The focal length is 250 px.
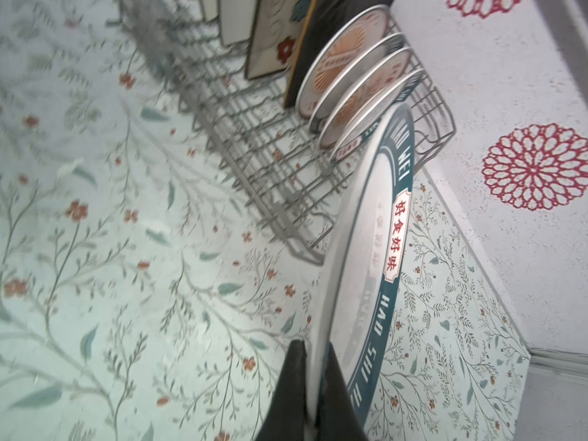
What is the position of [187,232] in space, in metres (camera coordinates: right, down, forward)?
(-0.129, 0.014, 0.315)

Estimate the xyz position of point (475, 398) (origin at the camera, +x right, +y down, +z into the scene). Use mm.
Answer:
(360, 330, 470)

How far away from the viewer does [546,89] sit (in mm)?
389

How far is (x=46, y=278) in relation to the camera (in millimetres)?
254

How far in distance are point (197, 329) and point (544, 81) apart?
25.29 inches

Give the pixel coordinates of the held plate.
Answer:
(365, 244)

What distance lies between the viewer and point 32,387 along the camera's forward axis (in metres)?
0.235

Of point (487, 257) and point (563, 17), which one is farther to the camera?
point (487, 257)

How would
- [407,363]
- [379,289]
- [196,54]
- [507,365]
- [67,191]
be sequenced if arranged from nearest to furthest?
[379,289] < [67,191] < [196,54] < [407,363] < [507,365]

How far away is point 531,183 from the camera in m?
0.467

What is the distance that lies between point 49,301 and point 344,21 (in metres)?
0.452

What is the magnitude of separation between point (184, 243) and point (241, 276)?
79 mm

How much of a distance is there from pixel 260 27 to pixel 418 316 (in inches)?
20.07

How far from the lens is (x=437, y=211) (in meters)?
0.554

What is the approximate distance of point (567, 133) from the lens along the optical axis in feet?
1.303

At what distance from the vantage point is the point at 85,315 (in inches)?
10.20

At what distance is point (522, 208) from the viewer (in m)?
0.499

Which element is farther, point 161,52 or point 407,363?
point 407,363
